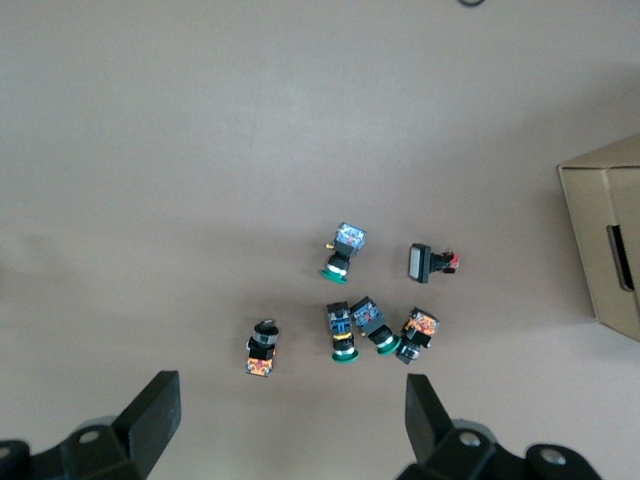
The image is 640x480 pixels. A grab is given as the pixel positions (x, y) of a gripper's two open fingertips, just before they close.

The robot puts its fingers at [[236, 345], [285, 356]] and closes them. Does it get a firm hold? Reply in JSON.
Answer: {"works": true}

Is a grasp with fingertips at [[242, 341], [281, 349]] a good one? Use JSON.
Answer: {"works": true}

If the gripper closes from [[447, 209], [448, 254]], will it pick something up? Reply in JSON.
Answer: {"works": false, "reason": "finger_hits_object"}

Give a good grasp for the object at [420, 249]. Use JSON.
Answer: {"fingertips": [[421, 292], [424, 231]]}

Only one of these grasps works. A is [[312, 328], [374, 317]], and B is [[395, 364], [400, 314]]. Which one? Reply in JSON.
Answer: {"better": "B", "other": "finger_hits_object"}

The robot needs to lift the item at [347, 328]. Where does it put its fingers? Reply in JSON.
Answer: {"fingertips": [[328, 332], [390, 319]]}

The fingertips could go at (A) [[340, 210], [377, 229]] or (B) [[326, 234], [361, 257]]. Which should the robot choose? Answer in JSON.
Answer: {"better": "B", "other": "slips"}

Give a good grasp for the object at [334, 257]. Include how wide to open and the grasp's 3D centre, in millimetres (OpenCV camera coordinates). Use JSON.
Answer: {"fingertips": [[324, 244], [360, 259]], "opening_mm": 55, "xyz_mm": [27, 14, 531]}

